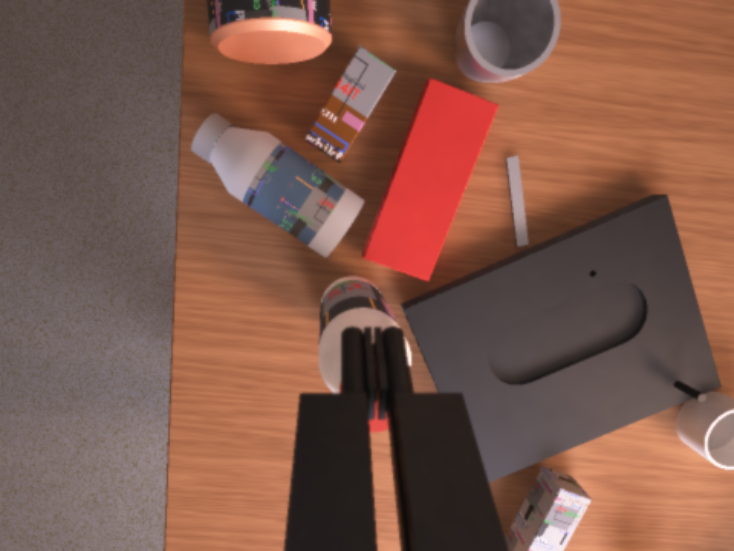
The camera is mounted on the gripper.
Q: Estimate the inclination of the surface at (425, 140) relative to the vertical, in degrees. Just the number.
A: 90
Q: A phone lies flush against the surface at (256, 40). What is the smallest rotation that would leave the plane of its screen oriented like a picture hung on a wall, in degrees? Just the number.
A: 0
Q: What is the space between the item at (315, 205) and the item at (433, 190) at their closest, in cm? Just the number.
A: 1.5
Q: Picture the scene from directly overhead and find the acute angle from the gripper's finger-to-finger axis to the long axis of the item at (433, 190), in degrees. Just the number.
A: 70
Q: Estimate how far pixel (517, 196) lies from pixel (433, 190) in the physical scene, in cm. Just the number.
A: 6.9
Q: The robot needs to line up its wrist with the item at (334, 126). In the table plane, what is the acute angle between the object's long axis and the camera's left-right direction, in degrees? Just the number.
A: 57
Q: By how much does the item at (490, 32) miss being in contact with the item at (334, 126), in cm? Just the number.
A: 4.1
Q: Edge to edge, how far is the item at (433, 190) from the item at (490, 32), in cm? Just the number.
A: 0.9
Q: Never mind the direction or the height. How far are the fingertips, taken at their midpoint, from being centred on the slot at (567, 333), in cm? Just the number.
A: 18.1
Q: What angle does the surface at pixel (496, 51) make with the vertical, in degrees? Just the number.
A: 90
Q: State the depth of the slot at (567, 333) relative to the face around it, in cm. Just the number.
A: 0.5
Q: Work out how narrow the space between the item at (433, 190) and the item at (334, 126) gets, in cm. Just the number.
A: 2.4
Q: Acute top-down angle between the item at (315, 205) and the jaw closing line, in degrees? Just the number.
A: 35
